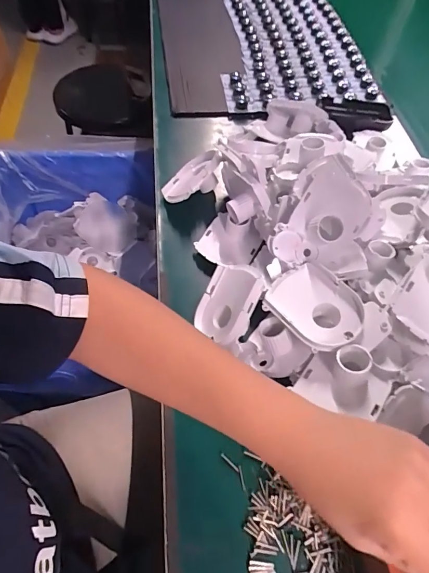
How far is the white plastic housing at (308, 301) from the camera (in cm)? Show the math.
Opposite edges: (281, 275), (355, 340)
Actual size ≈ 8.7 cm
Apparent size = √((355 - 281)² + (340 - 275)²) = 98 px
Focal length ≈ 380 px
Depth = focal length × actual size / apparent size = 380 × 8.7 / 98 = 33.7 cm
